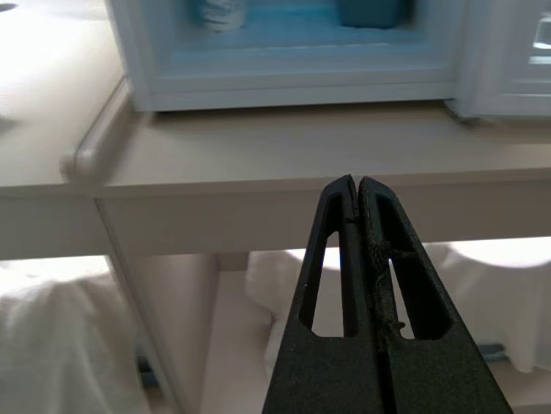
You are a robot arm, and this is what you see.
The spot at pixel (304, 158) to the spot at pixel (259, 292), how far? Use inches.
16 in

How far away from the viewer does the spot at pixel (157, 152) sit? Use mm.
515 mm

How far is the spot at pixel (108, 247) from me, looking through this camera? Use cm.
54 cm

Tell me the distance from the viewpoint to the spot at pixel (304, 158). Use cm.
49 cm

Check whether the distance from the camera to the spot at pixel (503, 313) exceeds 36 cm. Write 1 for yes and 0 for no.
1

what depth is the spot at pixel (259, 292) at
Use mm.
848 mm

